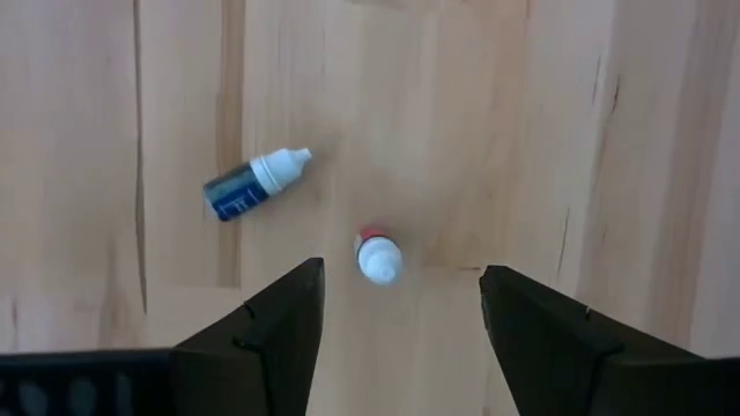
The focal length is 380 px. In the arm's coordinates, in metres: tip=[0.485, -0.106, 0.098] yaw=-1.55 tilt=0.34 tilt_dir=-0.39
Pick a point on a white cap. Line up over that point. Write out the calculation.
White cap: at (378, 259)
Where the gripper would land: (385, 255)
Error right in the picture ≈ -0.002 m
Error up in the picture ≈ -0.001 m
Picture right, in the arm's axes = (cos(yaw), sin(yaw)) = (cos(-1.55), sin(-1.55)) = (0.021, -1.000)
Picture up, in the arm's axes = (-sin(yaw), cos(yaw)) = (1.000, 0.021)
Move = error right × picture right + error up × picture up = -0.002 × (0.021, -1.000) + (-0.001) × (1.000, 0.021) = (-0.001, 0.002) m
Goal = tip + move = (0.485, -0.106) + (-0.001, 0.002) = (0.484, -0.104) m
Length of the move = √((-0.001)² + 0.002²) = 0.002 m
Lined up before moving (within 0.02 m)? 0.002 < 0.02, so yes
